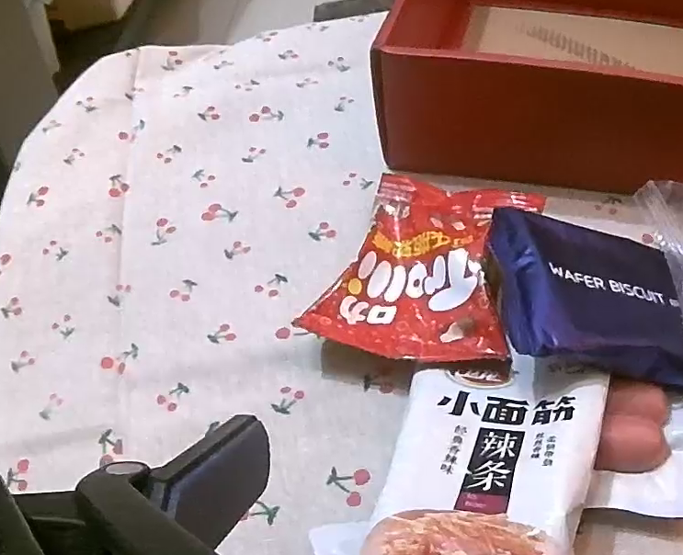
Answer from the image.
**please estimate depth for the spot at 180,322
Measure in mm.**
284 millimeters

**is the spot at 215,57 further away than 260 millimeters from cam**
Yep

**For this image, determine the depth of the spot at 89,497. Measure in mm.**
91 millimeters

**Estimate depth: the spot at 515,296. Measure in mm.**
223 millimeters

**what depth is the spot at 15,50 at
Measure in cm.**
51.2 centimeters

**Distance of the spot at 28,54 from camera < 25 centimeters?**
Nope

